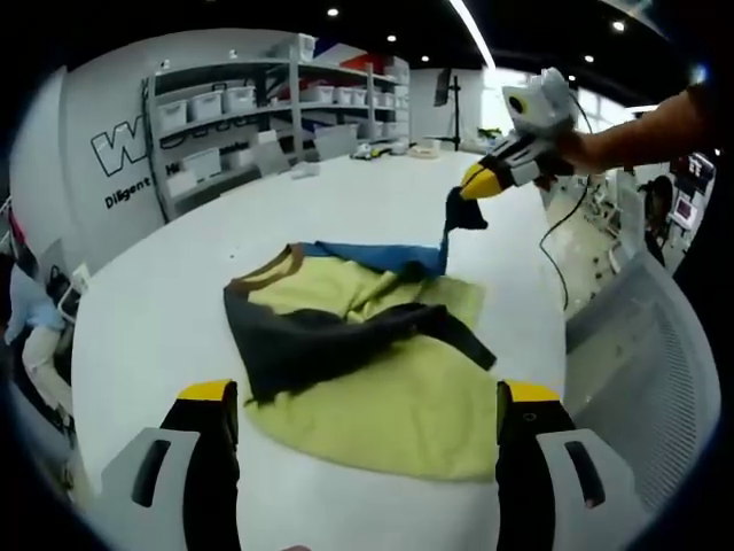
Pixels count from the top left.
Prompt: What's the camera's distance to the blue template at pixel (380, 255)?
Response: 36.1cm

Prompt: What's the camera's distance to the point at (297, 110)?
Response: 206.2cm

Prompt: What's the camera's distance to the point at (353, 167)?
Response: 111.2cm

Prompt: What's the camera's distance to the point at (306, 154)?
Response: 247.2cm

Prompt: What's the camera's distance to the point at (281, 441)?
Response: 17.0cm

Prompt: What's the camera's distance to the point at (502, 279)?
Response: 35.6cm

